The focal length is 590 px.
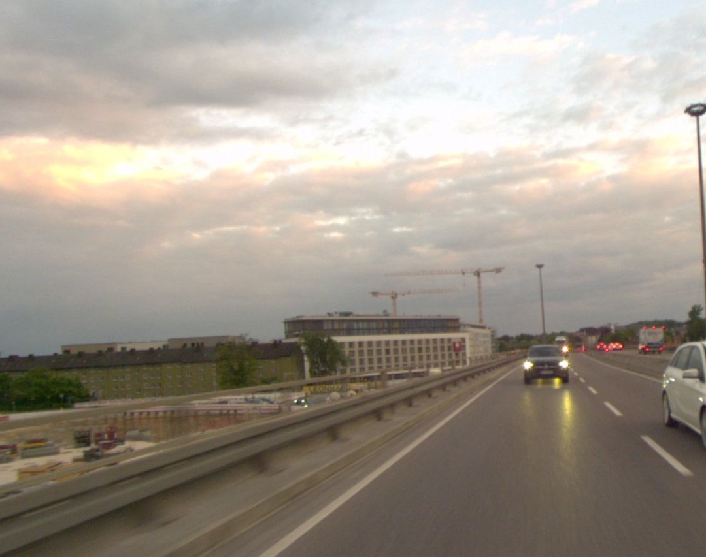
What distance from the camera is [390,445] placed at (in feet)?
33.2

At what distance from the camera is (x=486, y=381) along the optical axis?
997 inches

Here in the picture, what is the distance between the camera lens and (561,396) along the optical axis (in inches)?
684

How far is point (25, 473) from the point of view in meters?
56.3

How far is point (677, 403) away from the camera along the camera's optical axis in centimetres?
867

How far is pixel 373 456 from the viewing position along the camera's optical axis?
919 centimetres

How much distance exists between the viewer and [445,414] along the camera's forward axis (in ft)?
48.4

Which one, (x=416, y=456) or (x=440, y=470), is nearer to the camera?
(x=440, y=470)

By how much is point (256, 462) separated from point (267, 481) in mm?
594

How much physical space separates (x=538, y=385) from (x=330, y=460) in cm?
1566

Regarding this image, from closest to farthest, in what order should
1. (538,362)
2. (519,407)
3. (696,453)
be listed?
(696,453) → (519,407) → (538,362)

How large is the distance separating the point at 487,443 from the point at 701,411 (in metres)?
3.64

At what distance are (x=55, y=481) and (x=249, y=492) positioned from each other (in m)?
52.9

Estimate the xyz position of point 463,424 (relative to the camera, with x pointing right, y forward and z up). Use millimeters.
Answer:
(2458, 12825, -3149)

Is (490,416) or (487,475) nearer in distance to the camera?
(487,475)

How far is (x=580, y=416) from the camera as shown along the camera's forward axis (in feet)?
40.0

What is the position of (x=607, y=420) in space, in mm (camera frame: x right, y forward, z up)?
(5309, 11389, -2888)

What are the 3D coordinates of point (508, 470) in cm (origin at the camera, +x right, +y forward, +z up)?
(208, 760, -255)

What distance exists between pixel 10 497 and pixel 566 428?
45961 millimetres

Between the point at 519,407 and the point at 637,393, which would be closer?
the point at 519,407

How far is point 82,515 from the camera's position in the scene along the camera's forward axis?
456 centimetres

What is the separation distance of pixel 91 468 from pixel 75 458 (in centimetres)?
1381

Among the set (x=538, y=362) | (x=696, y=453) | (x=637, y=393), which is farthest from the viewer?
(x=538, y=362)
